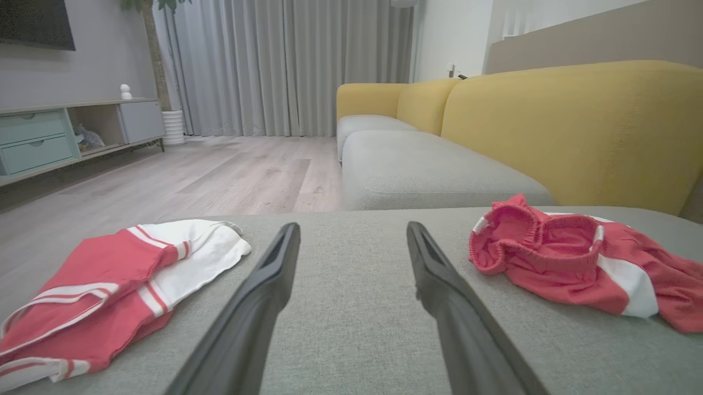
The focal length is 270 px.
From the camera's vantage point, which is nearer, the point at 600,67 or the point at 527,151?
the point at 600,67

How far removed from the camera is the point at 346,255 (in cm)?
32.7

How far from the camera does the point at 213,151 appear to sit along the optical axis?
8.838 ft

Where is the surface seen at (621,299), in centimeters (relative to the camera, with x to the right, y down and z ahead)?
(23.3, 7.8, 22.0)

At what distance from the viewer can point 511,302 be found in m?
0.255

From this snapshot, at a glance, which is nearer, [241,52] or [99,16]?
[99,16]

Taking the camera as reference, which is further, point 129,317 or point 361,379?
point 129,317

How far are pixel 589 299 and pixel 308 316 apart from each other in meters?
0.251

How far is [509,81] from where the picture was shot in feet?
3.440

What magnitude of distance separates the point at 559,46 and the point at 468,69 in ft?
2.776

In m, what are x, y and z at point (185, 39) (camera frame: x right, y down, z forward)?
(-2.020, -2.069, 3.163)

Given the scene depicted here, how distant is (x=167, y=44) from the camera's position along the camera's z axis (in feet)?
10.353

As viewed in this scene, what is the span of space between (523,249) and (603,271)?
0.238ft

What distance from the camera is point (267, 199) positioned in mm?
1522

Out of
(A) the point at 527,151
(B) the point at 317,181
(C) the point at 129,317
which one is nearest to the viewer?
(C) the point at 129,317

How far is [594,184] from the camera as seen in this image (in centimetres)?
67.1

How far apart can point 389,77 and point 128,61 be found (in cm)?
288.4

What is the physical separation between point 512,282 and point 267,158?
2.405 meters

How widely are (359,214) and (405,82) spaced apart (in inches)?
141.61

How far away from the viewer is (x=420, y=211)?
46.8 centimetres

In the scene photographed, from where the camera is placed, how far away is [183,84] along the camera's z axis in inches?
131.48

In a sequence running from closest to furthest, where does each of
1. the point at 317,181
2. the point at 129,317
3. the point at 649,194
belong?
the point at 129,317 < the point at 649,194 < the point at 317,181

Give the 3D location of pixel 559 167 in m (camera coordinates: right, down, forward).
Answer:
(0.605, -0.121, 0.764)
